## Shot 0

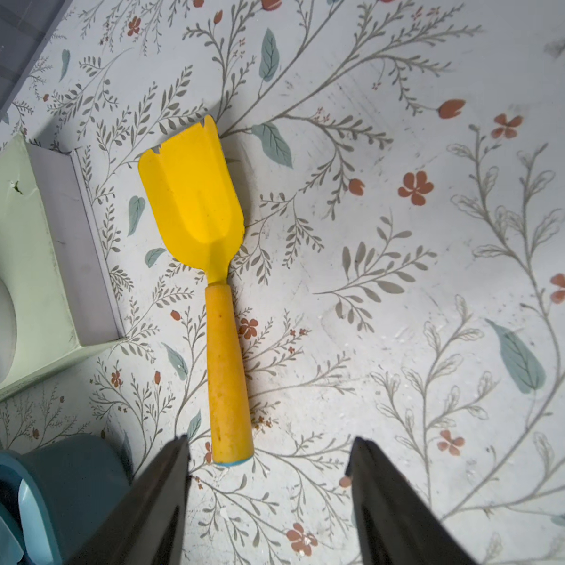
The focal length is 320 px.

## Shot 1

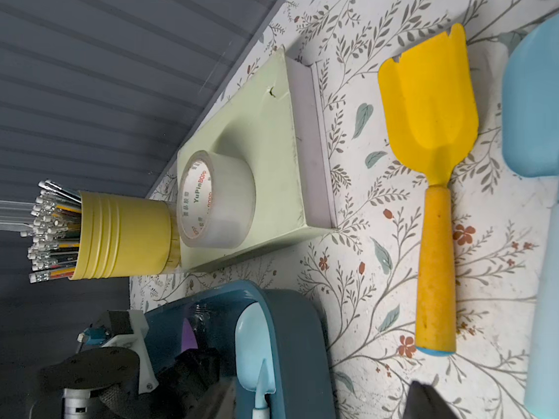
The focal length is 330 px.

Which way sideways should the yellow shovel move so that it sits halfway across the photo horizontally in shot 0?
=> right
